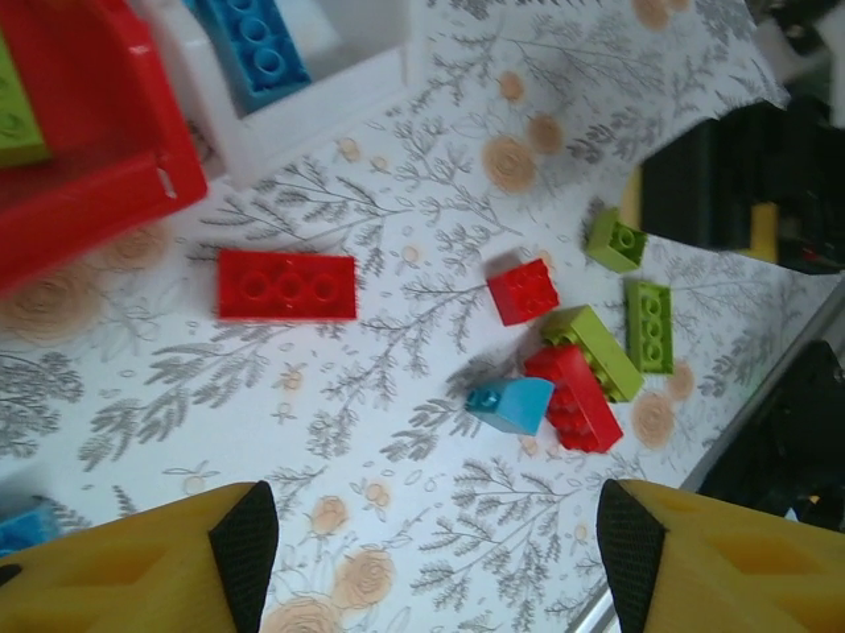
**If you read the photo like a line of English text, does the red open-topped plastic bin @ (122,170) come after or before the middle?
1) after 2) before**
2) before

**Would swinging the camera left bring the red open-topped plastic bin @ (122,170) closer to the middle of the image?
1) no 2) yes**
2) yes

